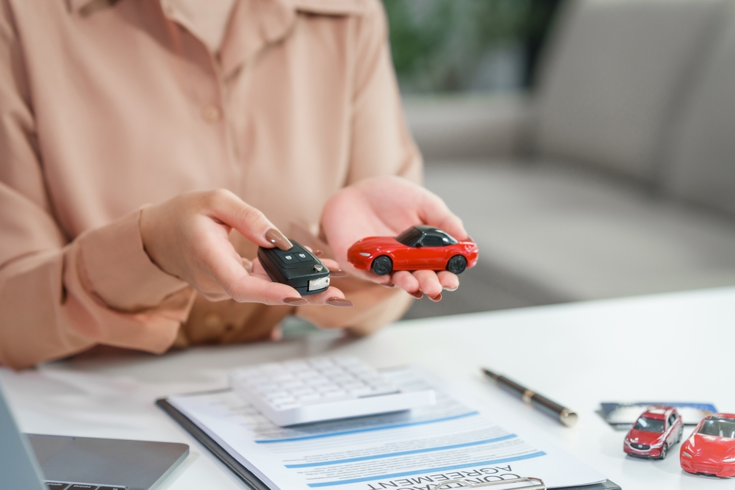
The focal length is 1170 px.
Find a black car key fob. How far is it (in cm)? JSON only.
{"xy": [295, 268], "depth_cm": 77.6}
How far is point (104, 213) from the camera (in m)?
1.055
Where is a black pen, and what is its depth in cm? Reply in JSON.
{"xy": [536, 400], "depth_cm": 90.0}
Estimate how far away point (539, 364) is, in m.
1.004
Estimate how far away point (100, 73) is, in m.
1.053
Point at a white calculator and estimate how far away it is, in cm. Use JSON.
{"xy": [322, 391], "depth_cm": 87.2}
